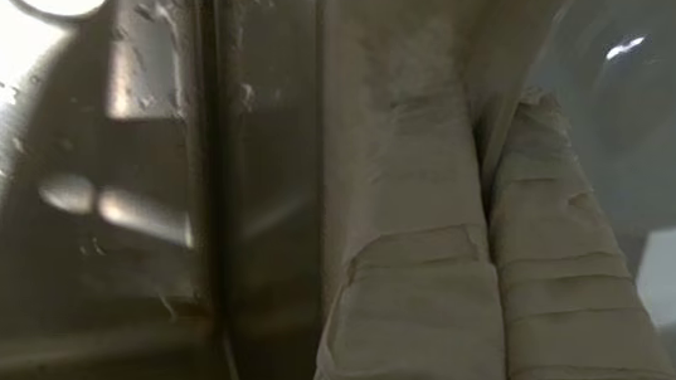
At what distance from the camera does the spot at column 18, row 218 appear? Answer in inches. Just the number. 14.5
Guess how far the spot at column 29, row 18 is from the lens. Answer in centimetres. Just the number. 33.6
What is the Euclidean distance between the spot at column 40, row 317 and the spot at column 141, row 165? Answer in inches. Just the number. 3.4
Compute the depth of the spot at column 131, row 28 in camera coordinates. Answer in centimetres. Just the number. 34.6
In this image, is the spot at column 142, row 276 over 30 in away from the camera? No.
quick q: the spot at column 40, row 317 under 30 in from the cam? Yes.
